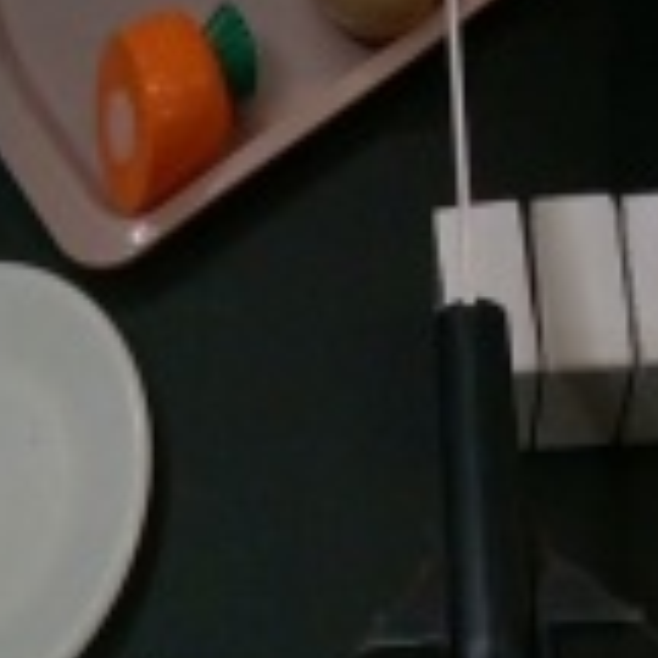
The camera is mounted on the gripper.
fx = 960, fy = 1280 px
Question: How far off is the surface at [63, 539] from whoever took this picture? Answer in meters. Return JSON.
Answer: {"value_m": 0.266}

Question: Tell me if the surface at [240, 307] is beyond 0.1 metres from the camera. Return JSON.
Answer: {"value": true}

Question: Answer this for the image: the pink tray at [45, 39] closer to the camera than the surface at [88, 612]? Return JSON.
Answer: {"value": false}

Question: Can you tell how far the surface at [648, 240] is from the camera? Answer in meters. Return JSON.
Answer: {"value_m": 0.248}

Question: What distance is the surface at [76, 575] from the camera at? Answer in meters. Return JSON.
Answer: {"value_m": 0.260}

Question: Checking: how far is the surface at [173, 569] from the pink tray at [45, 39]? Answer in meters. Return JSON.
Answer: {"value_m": 0.150}

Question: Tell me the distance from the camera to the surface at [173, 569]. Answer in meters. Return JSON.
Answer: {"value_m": 0.269}

